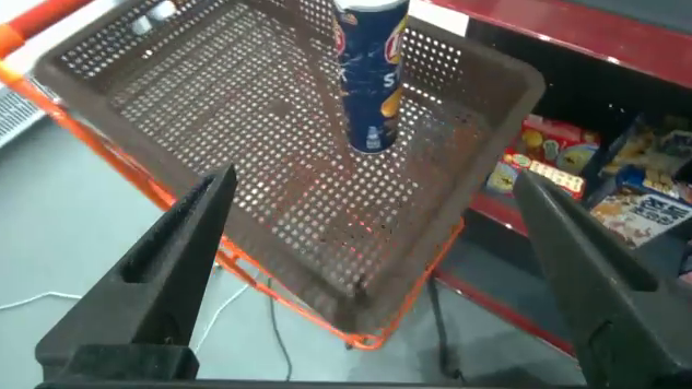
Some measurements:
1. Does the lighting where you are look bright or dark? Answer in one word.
Bright
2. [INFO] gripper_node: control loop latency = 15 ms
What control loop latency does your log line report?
15 ms
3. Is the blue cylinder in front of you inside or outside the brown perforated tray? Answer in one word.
Inside
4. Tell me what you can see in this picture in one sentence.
A blue cylindrical container stands in a brown perforated basket on an orange frame, with packaged goods on dark red-edged shelves to the right and two dark gripper fingers in the foreground.
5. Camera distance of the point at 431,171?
433 millimetres.
